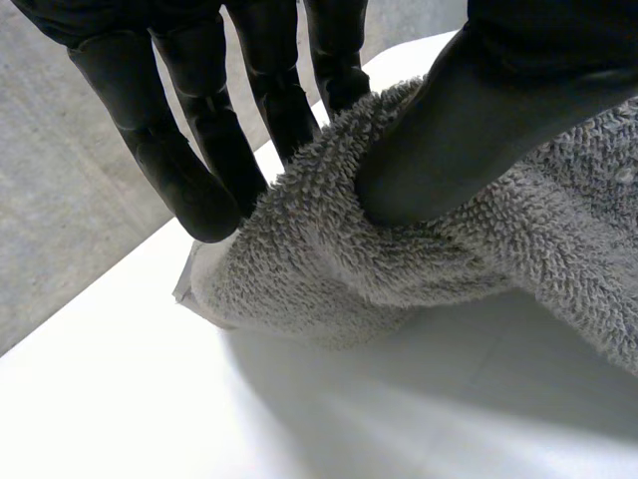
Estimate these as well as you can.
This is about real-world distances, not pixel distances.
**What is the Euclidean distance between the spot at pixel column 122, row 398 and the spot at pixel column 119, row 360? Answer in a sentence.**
As the crow flies, the spot at pixel column 122, row 398 to the spot at pixel column 119, row 360 is 5.7 centimetres.

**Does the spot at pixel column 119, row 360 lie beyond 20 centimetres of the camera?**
Yep.

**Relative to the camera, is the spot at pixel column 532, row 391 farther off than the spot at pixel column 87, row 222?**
Nope.

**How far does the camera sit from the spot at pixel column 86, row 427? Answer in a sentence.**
The camera is separated from the spot at pixel column 86, row 427 by 32.8 centimetres.

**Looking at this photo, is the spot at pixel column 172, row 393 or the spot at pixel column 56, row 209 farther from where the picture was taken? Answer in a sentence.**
Of the spot at pixel column 172, row 393 and the spot at pixel column 56, row 209, the more remote from the camera is the spot at pixel column 56, row 209.

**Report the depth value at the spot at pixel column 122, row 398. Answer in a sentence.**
The depth at the spot at pixel column 122, row 398 is 33.8 centimetres.

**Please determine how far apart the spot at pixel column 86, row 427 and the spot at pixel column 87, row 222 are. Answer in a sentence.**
A straight line from the spot at pixel column 86, row 427 to the spot at pixel column 87, row 222 would be 32.6 centimetres long.

